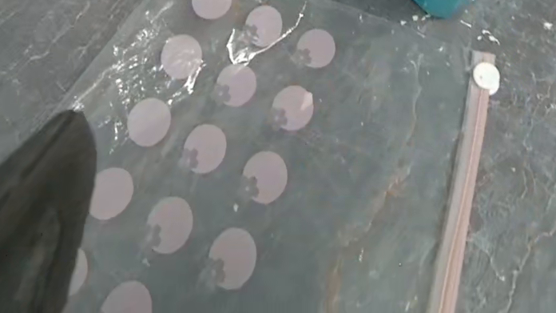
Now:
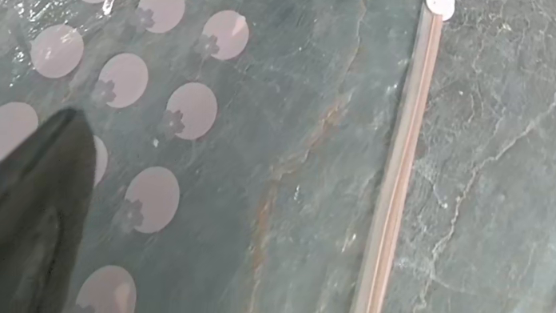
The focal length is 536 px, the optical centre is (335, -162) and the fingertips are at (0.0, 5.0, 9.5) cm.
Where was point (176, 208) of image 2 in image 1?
[254, 268]
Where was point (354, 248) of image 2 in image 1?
[415, 309]
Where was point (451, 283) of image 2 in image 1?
out of view
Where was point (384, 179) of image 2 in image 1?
[441, 245]
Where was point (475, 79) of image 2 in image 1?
[526, 156]
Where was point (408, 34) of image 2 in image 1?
[458, 107]
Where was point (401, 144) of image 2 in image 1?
[455, 210]
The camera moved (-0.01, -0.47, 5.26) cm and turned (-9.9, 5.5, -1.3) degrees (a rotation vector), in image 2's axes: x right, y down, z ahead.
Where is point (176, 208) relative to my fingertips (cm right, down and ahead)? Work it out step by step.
Match in image 1: (254, 268)
Lens distortion: small
Without the rotation = (254, 268) rotated by (9.9, -5.5, 1.3) degrees = (204, 137)
Disparity in y = 137 - 208 = -71 px
Pixels from centre = 137 - (-162) = 299 px
Depth = (focal length * move down - pixels from centre * move ahead) / disparity = (536 * (-0.47) - 299 * 5.26) / (-71) = (-251.92 - 1572.74) / (-71) = -1824.66 / (-71) = 25.7 cm
Right of the camera: about -7.6 cm
Down from the camera: about 16.6 cm
From the fingertips = (right, down, depth) - fingertips = (-7.6, 16.6, 25.7) - (0.0, 5.0, 9.5) = (-7.6, 11.6, 16.2) cm
If I closed now, would that point be between the fingertips? no
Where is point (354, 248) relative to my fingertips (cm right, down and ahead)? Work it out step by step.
Match in image 1: (415, 309)
Lens distortion: small
Without the rotation = (415, 309) rotated by (9.9, -5.5, 1.3) degrees = (348, 163)
Disparity in y = 163 - 248 = -85 px
Pixels from centre = 163 - (-162) = 325 px
Depth = (focal length * move down - pixels from centre * move ahead) / disparity = (536 * (-0.47) - 325 * 5.26) / (-85) = (-251.92 - 1709.5) / (-85) = -1961.42 / (-85) = 23.1 cm
Right of the camera: about 0.8 cm
Down from the camera: about 16.5 cm
From the fingertips = (right, down, depth) - fingertips = (0.8, 16.5, 23.1) - (0.0, 5.0, 9.5) = (0.8, 11.5, 13.6) cm
If I closed now, would that point be between the fingertips? no
